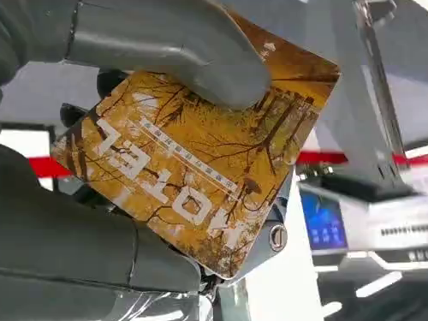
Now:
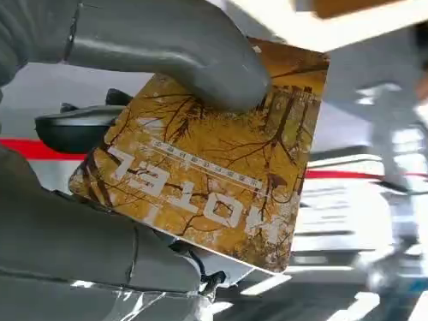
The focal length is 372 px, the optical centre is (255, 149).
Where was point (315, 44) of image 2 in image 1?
out of view
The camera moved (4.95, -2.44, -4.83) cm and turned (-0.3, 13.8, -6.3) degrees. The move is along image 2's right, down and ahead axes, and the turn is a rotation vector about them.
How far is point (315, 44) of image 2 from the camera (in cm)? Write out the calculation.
Same point in image 1: out of view, so can't triangulate
Depth ≈ 61.6 cm
